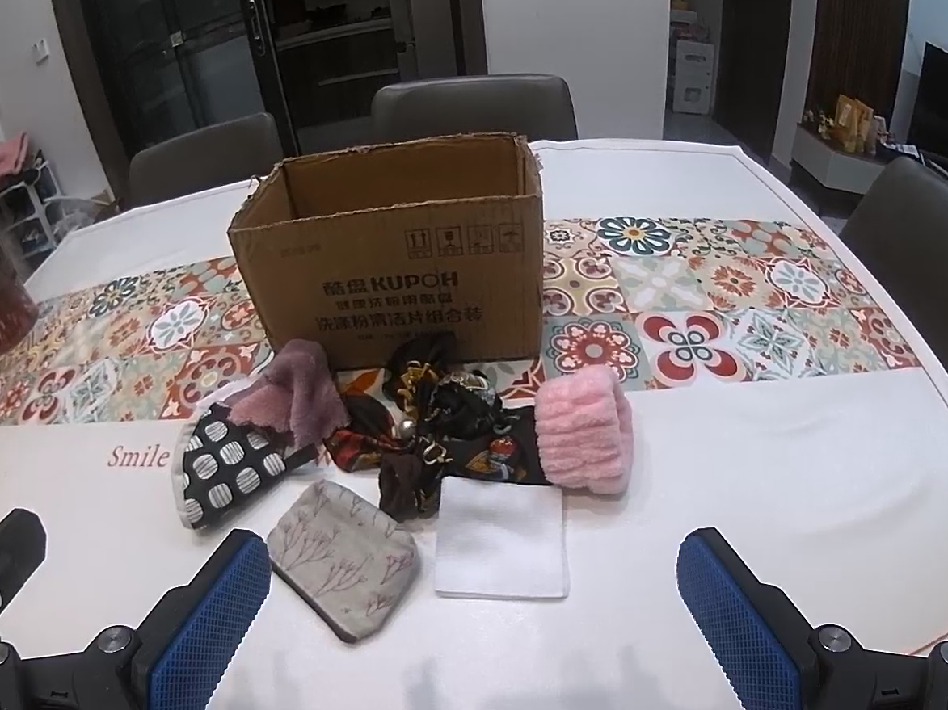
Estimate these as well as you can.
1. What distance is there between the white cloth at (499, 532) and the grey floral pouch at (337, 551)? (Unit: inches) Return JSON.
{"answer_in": 4.2}
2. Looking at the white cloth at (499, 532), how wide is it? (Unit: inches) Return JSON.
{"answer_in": 3.2}
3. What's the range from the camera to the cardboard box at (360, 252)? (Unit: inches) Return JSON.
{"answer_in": 13.6}
